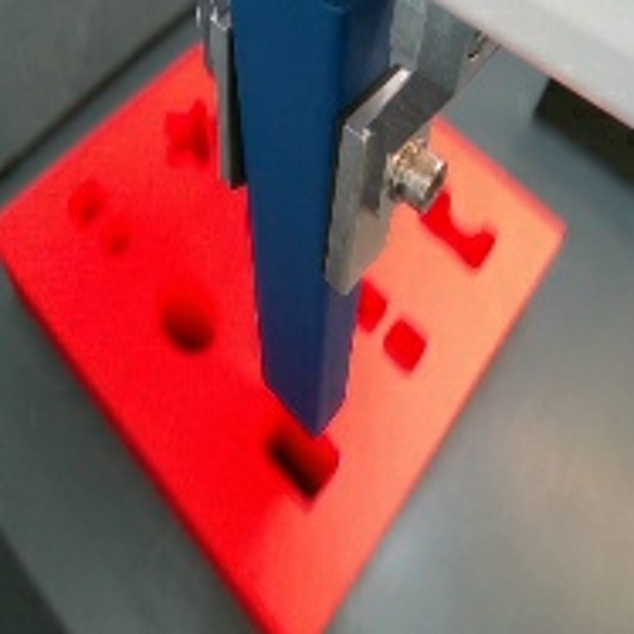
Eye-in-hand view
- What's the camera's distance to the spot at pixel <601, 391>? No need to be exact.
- 34 cm
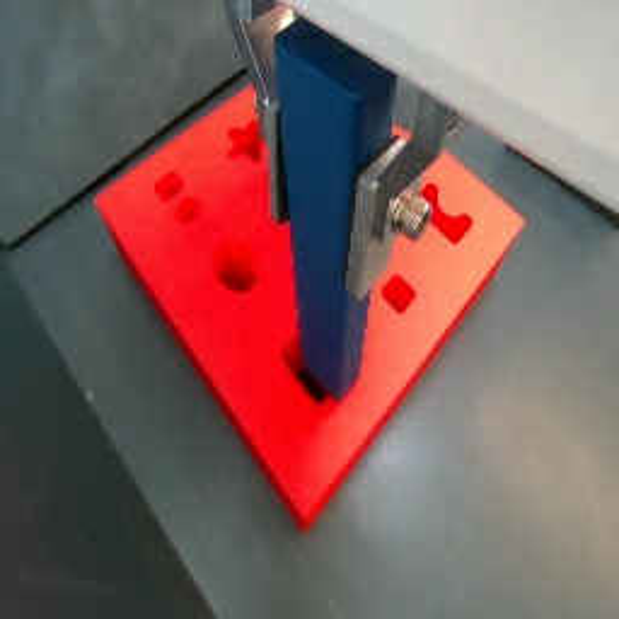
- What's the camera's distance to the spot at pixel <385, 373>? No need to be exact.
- 23 cm
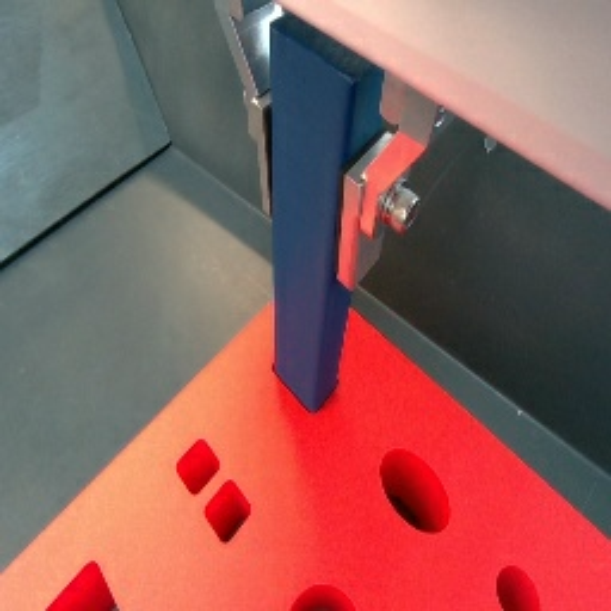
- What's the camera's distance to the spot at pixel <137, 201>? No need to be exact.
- 38 cm
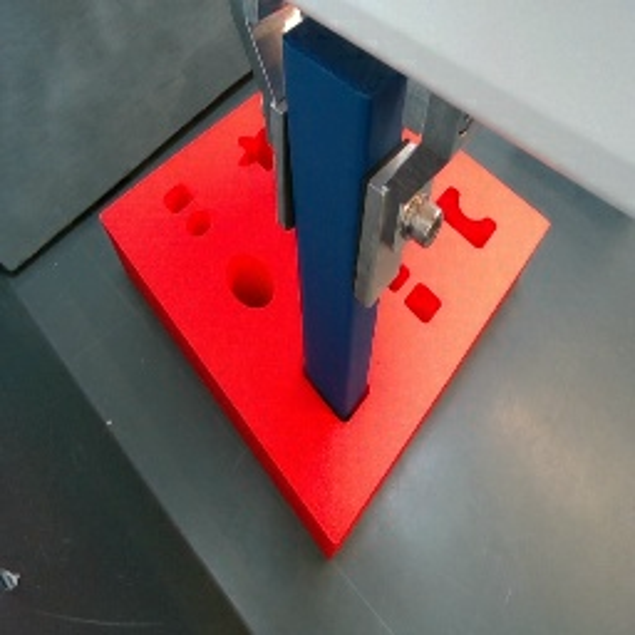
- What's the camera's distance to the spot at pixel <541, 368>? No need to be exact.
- 29 cm
